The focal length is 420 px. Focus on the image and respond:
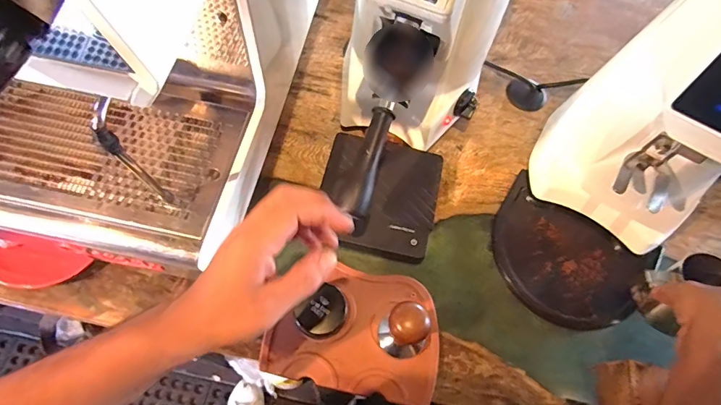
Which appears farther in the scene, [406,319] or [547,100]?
[547,100]

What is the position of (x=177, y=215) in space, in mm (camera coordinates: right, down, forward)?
(-185, 14, 425)

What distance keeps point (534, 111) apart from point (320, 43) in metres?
0.368

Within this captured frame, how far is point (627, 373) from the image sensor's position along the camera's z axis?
0.431 meters

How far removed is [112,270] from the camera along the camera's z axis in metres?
0.522

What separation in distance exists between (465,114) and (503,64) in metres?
0.179

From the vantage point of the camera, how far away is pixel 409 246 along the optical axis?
1.792 feet

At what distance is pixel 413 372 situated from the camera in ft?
1.637

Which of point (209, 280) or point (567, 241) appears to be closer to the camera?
point (209, 280)

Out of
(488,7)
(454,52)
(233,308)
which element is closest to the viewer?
(233,308)

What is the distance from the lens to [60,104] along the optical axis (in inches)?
19.29

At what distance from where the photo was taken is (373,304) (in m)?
0.533

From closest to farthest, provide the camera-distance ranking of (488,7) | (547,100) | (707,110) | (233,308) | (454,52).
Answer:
(233,308)
(707,110)
(488,7)
(454,52)
(547,100)

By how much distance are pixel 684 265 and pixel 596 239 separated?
0.131 metres

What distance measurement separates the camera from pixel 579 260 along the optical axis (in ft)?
1.883

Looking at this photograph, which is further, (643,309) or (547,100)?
(547,100)

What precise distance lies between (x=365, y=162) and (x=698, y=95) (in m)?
0.309

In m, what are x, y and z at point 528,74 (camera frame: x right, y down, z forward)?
(0.288, -0.218, 0.719)

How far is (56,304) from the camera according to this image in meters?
0.511

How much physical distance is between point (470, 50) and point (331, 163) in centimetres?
23.3

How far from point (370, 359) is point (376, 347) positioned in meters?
0.016

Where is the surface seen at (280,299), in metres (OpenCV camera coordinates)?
(-0.058, 0.070, 0.307)

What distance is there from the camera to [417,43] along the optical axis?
496 mm
